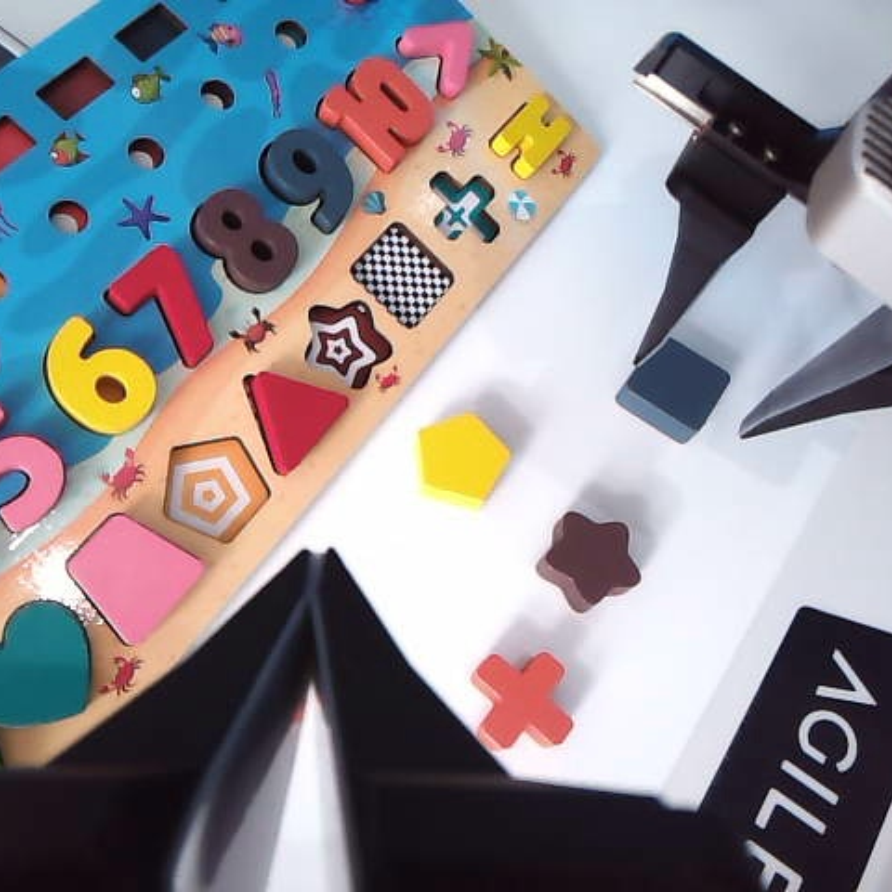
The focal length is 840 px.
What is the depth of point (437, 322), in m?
0.338
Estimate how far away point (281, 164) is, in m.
0.318
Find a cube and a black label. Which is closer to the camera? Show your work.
Cube: at (673, 385), depth ~ 33.6 cm
Black label: at (837, 744), depth ~ 29.1 cm
Comparison: 29.1 < 33.6
Closer to the camera: black label
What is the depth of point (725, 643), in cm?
30.4
